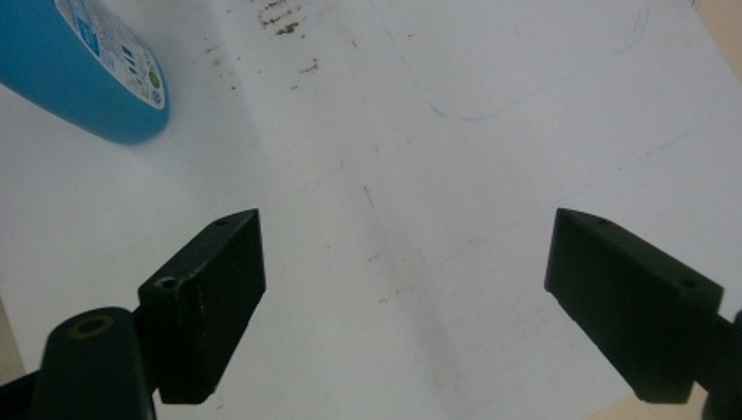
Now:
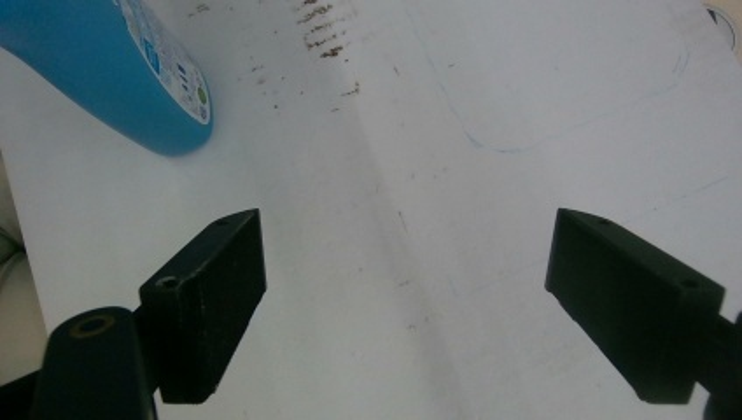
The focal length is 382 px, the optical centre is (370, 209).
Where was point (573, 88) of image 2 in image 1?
[534, 52]
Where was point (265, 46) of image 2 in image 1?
[218, 26]
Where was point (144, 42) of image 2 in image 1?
[78, 22]
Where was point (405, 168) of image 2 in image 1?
[368, 143]
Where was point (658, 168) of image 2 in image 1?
[622, 128]
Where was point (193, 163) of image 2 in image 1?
[152, 151]
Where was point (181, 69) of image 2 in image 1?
[126, 51]
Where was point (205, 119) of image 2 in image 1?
[159, 104]
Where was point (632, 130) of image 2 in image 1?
[595, 91]
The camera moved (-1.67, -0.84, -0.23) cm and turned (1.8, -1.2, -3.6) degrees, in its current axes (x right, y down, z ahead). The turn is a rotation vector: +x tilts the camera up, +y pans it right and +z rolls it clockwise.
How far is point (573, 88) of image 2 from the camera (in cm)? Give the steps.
In image 1: (534, 52)
Lens distortion: small
With the camera's turn undone = (534, 52) rotated by (-1.8, 1.2, 3.6) degrees = (551, 75)
Disparity in x = 551 - 573 = -22 px
Pixels from centre = 551 - 370 = 181 px
Depth = (focal length * move right - pixels from centre * move ahead) / disparity = (382 * (-1.67) - 181 * (-0.23)) / (-22) = (-637.94 - (-41.63)) / (-22) = -596.31 / (-22) = 27.1 cm
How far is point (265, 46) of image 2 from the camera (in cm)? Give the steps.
In image 1: (218, 26)
Lens distortion: small
With the camera's turn undone = (218, 26) rotated by (-1.8, 1.2, 3.6) degrees = (240, 33)
Disparity in x = 240 - 265 = -25 px
Pixels from centre = 240 - 370 = -130 px
Depth = (focal length * move right - pixels from centre * move ahead) / disparity = (382 * (-1.67) - (-130) * (-0.23)) / (-25) = (-637.94 - 29.9) / (-25) = -667.84 / (-25) = 26.7 cm
